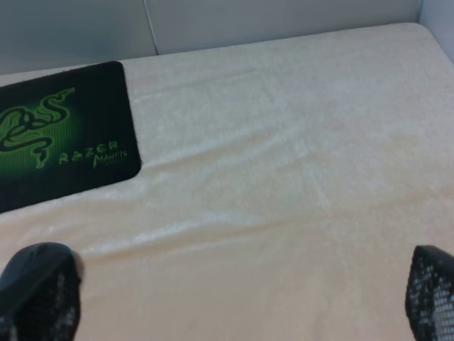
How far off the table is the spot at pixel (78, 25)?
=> 63 millimeters
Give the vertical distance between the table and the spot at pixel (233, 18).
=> 42 millimeters
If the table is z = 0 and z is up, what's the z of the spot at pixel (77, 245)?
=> 0 millimeters
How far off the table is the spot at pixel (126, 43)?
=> 25 millimeters
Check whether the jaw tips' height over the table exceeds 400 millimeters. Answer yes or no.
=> no
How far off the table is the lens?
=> 366 millimeters
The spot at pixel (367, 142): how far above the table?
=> 0 millimeters
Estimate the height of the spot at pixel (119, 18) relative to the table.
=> 65 millimeters
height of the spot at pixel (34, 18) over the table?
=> 82 millimeters
